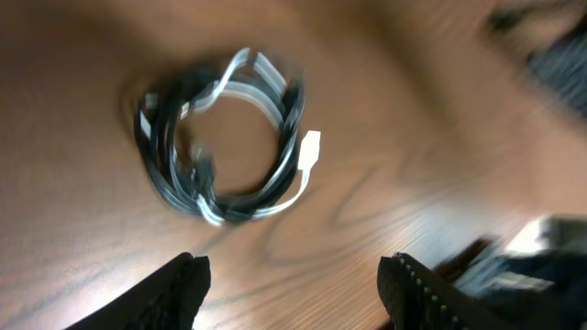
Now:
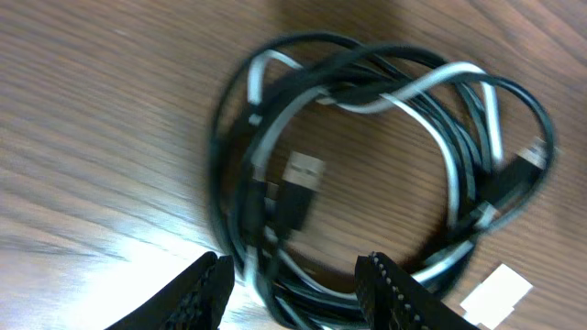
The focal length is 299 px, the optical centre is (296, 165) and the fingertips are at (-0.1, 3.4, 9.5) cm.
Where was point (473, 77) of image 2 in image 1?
[252, 54]
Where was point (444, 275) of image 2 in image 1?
[288, 164]
